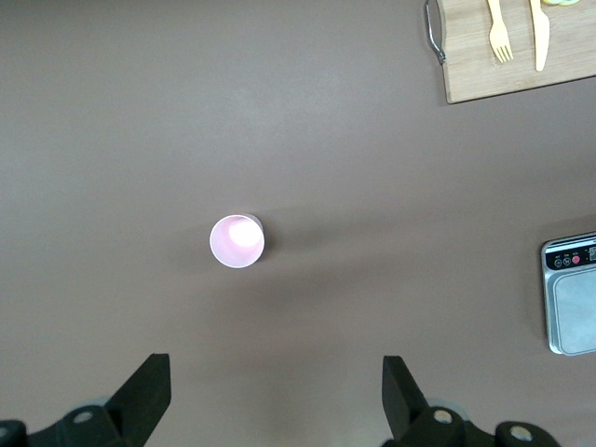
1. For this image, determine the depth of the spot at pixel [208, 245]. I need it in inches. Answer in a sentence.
Seen from the camera, the spot at pixel [208, 245] lies at a depth of 23.4 inches.
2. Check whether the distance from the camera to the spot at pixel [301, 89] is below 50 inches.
Yes.
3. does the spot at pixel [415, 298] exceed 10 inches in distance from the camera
Yes.
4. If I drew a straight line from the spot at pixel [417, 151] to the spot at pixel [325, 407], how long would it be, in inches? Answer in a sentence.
The distance separating the spot at pixel [417, 151] and the spot at pixel [325, 407] is roughly 18.7 inches.
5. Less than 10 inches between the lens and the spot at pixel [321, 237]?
No.
